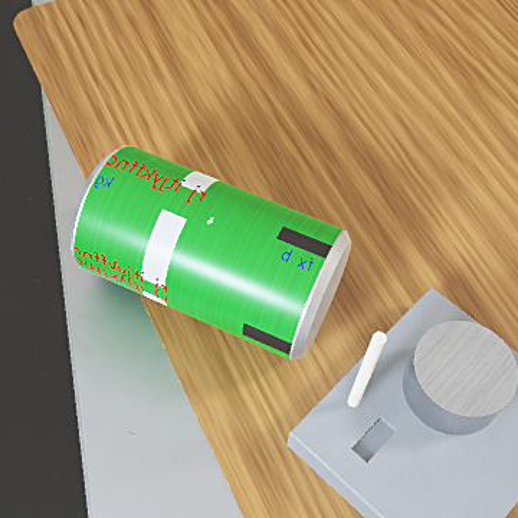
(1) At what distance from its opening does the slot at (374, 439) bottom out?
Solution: 0.4 cm
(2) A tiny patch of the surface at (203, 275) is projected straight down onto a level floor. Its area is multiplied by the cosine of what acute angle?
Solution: 49 degrees
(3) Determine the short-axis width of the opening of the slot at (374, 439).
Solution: 0.9 cm
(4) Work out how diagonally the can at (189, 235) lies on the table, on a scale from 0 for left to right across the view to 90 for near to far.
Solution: 25 degrees
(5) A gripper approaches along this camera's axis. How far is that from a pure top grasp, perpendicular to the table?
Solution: 31 degrees
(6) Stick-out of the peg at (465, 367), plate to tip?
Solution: 2.5 cm
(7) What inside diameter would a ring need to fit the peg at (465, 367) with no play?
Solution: 4.5 cm
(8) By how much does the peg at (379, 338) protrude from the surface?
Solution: 6.8 cm
